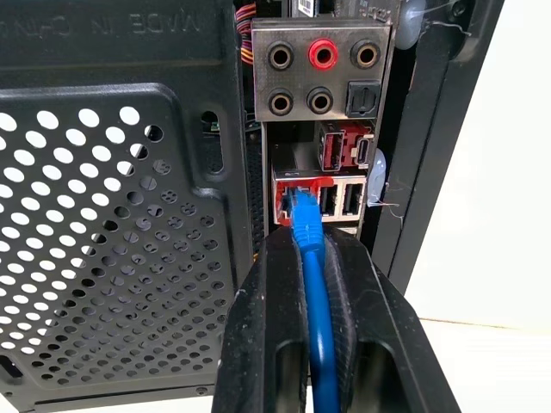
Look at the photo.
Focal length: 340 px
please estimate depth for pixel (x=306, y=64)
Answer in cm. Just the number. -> 9.5
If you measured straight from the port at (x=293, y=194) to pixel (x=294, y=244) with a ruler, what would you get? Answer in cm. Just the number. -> 3.2
